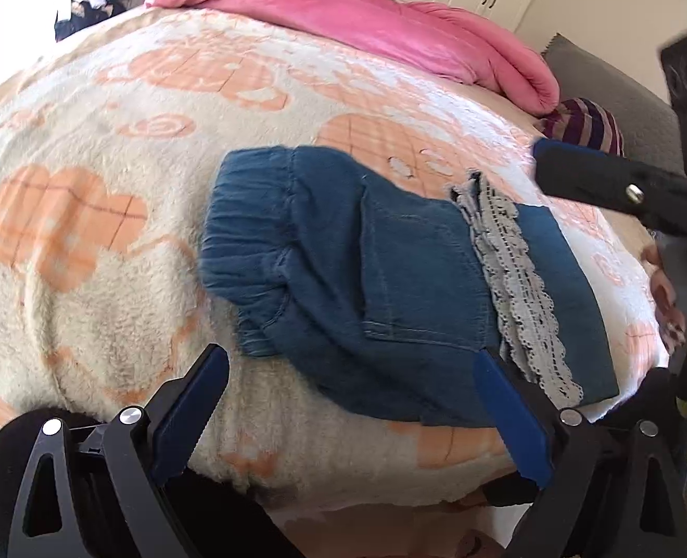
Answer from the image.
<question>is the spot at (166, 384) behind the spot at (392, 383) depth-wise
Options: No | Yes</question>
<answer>No</answer>
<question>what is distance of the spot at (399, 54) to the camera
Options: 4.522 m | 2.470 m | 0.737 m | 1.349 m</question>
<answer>0.737 m</answer>
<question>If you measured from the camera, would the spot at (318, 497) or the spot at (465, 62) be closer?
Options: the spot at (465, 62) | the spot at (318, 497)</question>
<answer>the spot at (318, 497)</answer>
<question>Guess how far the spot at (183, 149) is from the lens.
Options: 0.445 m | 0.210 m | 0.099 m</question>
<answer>0.210 m</answer>
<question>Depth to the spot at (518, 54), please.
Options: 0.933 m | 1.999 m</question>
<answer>0.933 m</answer>
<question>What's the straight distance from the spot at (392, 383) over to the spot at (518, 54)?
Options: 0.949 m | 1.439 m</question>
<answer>1.439 m</answer>
